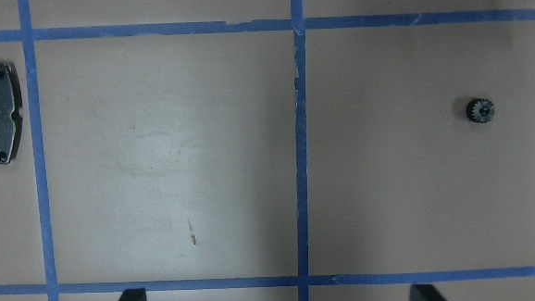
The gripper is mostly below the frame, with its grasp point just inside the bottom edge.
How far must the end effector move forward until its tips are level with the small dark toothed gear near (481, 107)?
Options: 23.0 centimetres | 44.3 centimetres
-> 23.0 centimetres
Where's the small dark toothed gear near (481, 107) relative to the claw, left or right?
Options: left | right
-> right
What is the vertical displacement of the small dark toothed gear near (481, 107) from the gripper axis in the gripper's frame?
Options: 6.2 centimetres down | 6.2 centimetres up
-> 6.2 centimetres up
